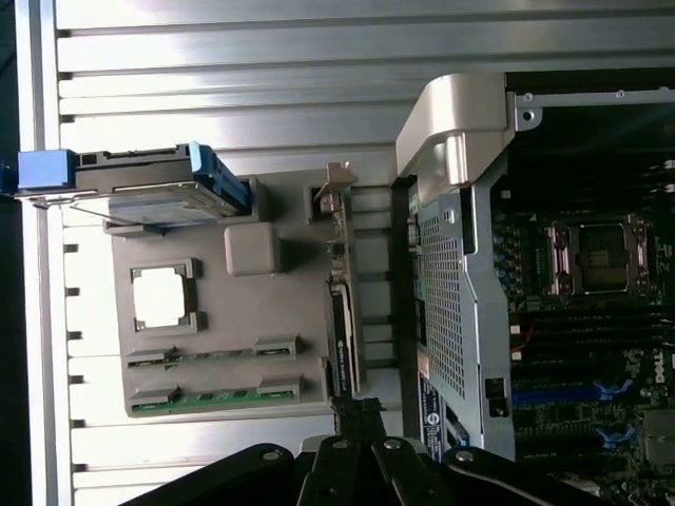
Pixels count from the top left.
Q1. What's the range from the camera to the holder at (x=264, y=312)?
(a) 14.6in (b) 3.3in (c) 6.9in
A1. a

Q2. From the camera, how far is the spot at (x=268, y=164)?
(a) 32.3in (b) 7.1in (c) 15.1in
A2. c

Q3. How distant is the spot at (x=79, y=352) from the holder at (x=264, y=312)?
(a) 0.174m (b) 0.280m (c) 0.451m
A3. a

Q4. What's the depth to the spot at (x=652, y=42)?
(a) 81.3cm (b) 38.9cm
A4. b

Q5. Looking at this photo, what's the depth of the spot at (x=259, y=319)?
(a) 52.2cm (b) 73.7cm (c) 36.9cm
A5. c

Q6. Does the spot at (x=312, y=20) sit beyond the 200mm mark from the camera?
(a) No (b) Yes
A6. b

